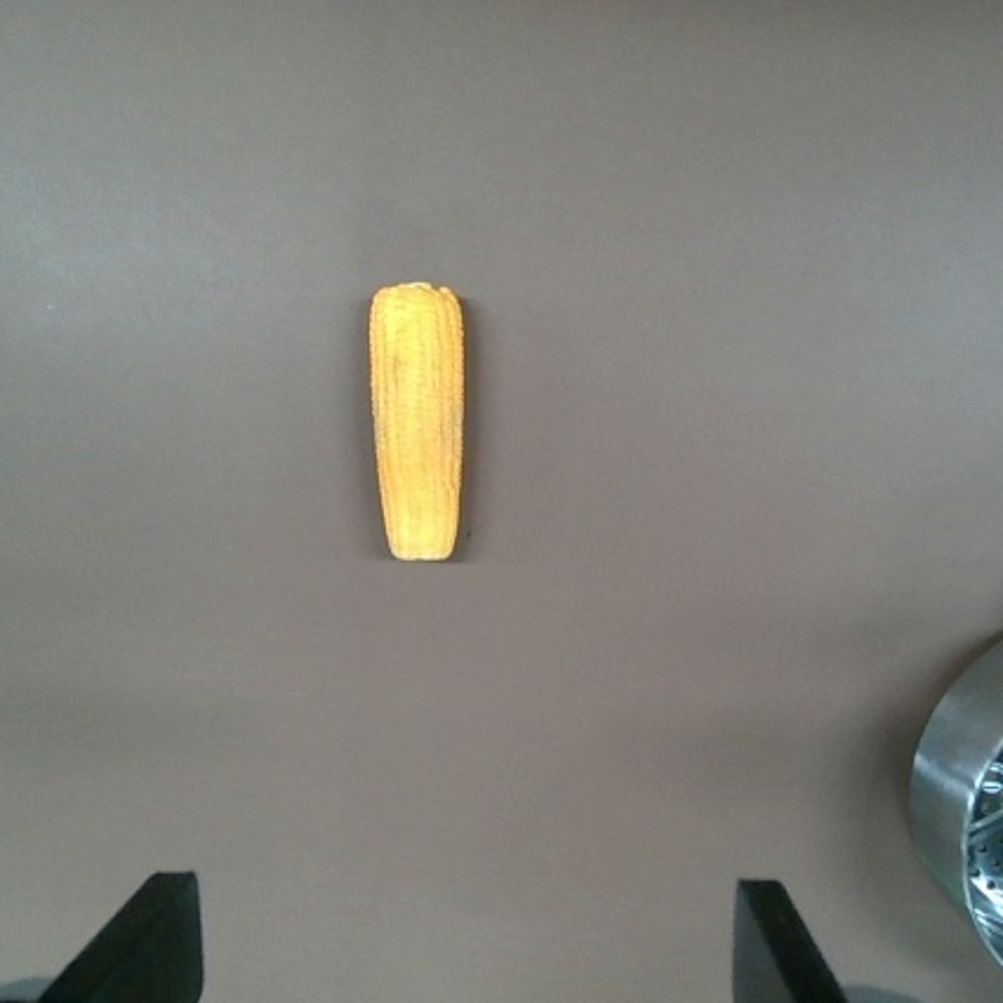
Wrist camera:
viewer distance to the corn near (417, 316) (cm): 49.1
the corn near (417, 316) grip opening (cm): 4.8
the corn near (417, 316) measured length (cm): 15.2
